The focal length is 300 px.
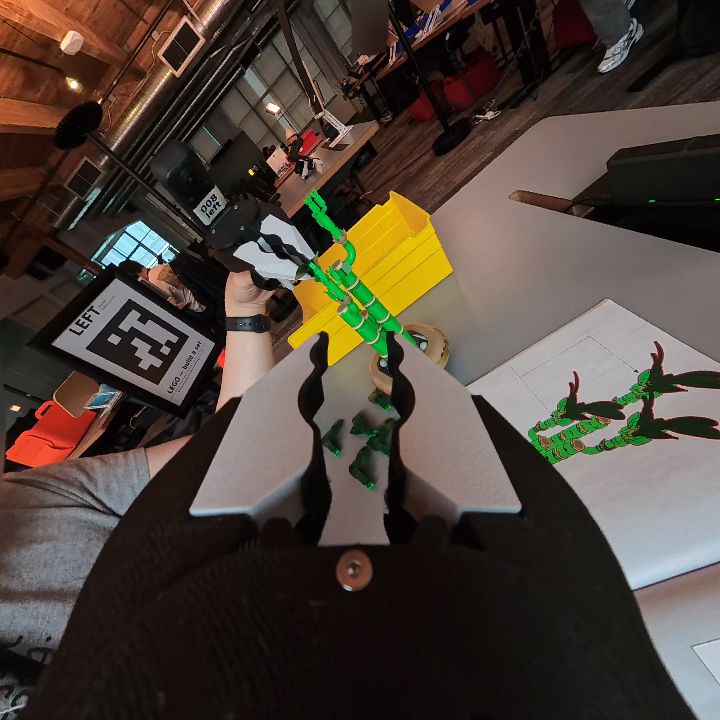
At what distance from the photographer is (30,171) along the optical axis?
187.81 inches

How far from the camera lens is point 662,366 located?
0.23 metres

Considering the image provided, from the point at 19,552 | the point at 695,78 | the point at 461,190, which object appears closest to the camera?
the point at 19,552

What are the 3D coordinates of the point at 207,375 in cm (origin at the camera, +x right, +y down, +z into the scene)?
(-40.8, 4.1, 80.8)

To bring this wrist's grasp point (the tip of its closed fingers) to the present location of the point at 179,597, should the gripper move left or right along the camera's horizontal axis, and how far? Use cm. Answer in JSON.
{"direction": "left", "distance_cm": 2.7}

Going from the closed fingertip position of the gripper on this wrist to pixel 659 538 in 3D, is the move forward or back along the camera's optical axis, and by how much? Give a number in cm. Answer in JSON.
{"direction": "forward", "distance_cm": 3.0}

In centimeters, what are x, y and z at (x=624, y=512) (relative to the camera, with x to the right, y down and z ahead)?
(17.5, 10.1, 19.9)

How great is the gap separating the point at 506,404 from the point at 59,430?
288.4 centimetres

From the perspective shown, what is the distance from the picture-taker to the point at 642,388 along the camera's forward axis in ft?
0.77

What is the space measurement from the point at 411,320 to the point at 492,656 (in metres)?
0.45

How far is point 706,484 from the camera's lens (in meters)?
0.18

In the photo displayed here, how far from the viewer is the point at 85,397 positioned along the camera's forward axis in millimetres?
2218

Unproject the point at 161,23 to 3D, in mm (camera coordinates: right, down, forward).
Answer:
(-2990, -5067, 4548)

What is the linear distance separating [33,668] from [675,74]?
271.0cm

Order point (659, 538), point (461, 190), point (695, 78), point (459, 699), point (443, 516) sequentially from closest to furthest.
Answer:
point (459, 699), point (443, 516), point (659, 538), point (461, 190), point (695, 78)

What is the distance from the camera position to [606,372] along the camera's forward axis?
0.26 metres

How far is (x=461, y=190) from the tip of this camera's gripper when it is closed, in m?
0.61

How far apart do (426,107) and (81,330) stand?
4.47 m

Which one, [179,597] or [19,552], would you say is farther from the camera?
[19,552]

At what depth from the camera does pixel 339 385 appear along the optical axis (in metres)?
0.50

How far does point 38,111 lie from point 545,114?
607.4 cm

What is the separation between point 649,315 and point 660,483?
0.15m

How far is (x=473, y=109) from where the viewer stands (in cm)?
295.6

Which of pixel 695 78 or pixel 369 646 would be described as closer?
pixel 369 646

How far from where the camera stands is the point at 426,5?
2476mm

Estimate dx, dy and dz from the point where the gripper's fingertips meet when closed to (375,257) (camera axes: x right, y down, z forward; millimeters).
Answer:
(33, -202, 478)

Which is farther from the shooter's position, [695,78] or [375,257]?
[695,78]
